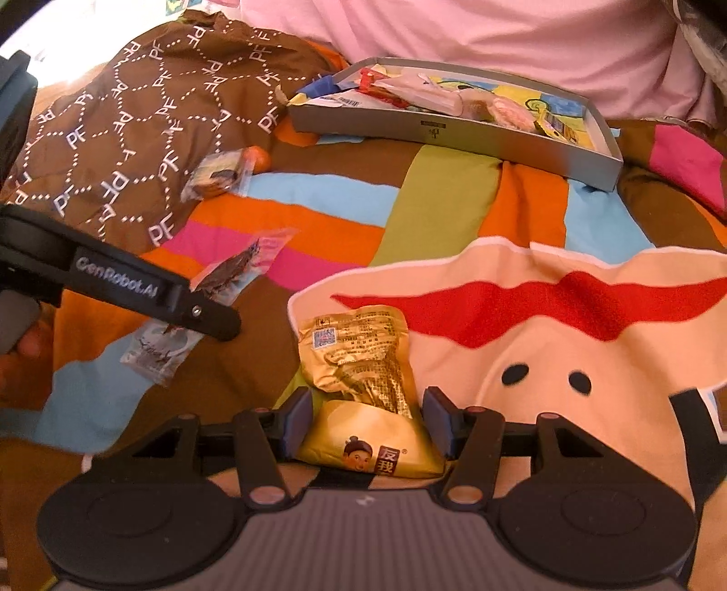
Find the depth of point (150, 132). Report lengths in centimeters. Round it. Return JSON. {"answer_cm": 31}
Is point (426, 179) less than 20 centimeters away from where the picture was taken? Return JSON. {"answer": false}
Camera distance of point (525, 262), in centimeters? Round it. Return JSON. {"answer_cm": 22}
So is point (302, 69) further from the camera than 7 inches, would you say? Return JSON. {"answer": true}
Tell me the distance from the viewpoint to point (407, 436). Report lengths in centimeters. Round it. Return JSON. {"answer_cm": 12}
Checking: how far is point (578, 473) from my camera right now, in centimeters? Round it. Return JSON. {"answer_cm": 6}
